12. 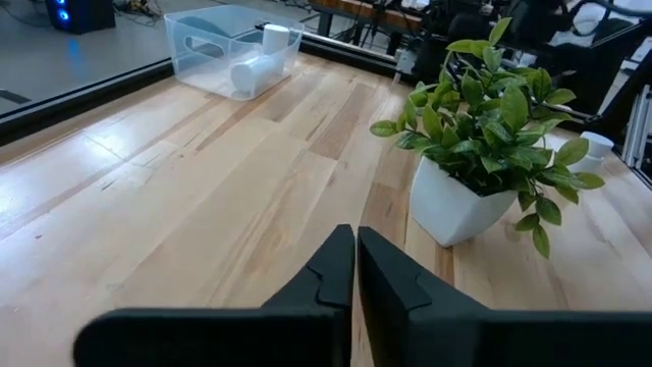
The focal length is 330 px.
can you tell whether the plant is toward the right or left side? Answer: right
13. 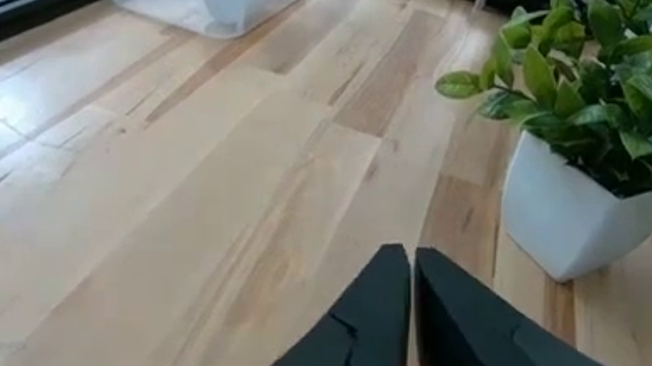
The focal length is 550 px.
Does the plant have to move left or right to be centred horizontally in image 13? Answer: left
